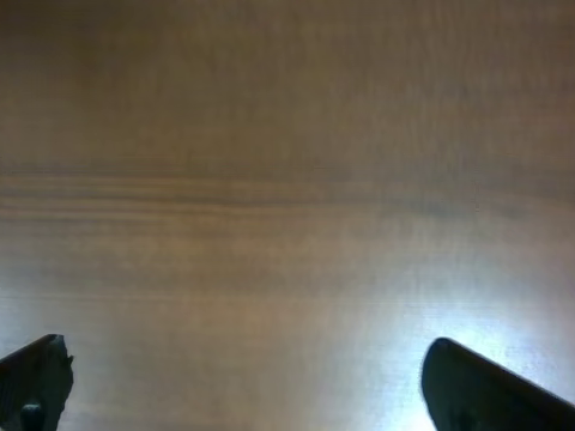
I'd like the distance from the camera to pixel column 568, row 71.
28.7 cm
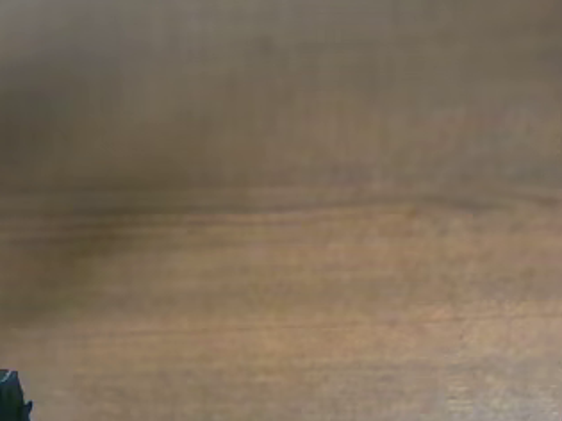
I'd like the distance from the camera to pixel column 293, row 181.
41.5 cm
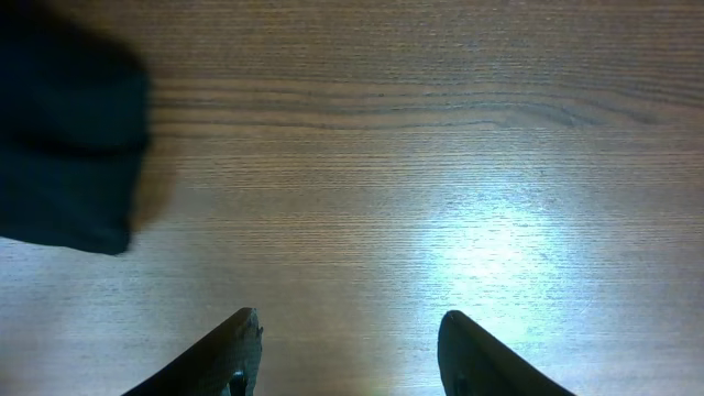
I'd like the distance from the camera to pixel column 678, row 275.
28.1 cm
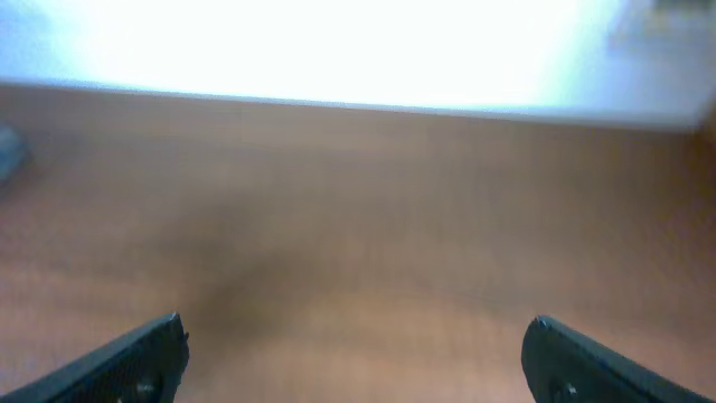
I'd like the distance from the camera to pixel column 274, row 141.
61.7 cm
